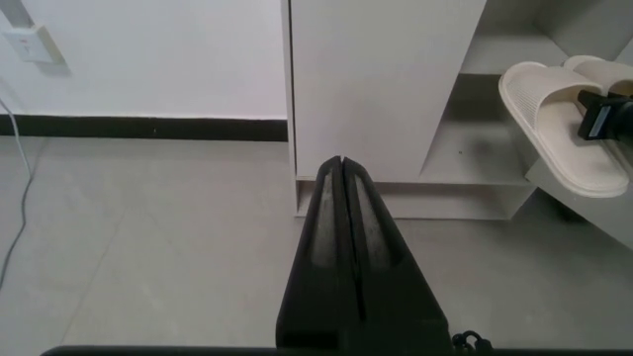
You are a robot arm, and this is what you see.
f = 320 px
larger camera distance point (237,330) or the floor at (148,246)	The floor at (148,246)
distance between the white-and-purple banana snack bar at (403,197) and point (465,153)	No white-and-purple banana snack bar in this image
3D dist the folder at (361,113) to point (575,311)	Folder not found
